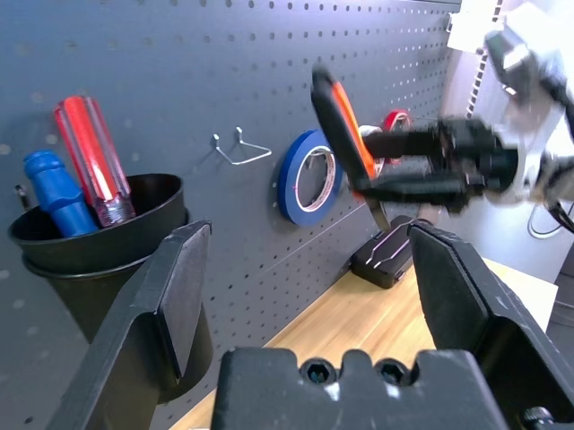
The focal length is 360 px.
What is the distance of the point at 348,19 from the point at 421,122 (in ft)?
1.033

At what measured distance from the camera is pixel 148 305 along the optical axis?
0.081 meters

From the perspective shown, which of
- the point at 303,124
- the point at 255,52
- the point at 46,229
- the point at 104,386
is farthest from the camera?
the point at 303,124

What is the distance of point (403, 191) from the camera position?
256 mm

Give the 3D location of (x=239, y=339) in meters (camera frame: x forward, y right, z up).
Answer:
(0.424, -0.054, -0.148)

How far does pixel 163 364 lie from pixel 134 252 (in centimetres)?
8.5

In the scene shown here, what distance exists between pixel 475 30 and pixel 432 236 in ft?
2.138

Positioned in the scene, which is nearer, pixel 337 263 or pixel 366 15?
pixel 366 15

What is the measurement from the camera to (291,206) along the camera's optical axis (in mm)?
396

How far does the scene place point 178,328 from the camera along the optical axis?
0.093 m

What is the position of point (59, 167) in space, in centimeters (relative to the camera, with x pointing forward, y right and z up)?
(19.2, -12.2, 2.7)

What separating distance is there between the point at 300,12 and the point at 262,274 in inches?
10.94

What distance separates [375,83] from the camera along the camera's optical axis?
479mm

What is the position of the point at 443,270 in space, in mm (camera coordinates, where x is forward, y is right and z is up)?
(100, 45, -16)

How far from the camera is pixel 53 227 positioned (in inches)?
7.68

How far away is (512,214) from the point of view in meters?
0.908

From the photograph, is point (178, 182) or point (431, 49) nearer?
point (178, 182)

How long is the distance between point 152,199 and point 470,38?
2.062 ft

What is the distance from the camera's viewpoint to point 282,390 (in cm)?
5.5

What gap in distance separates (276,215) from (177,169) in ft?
0.482

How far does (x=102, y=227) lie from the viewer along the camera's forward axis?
0.669ft

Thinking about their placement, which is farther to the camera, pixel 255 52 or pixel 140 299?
pixel 255 52

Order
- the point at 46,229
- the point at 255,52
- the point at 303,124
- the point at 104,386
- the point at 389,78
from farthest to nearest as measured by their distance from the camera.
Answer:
the point at 389,78 > the point at 303,124 > the point at 255,52 > the point at 46,229 > the point at 104,386
